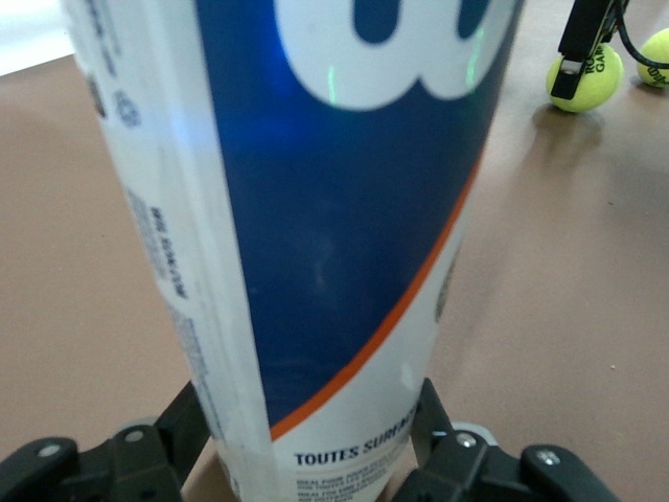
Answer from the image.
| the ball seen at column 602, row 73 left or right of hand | right |
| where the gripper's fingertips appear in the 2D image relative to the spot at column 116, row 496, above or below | above |
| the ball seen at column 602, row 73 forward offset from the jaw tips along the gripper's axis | 24.9 centimeters |
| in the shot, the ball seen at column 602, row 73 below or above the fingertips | above |
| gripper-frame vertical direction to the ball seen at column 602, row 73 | up |
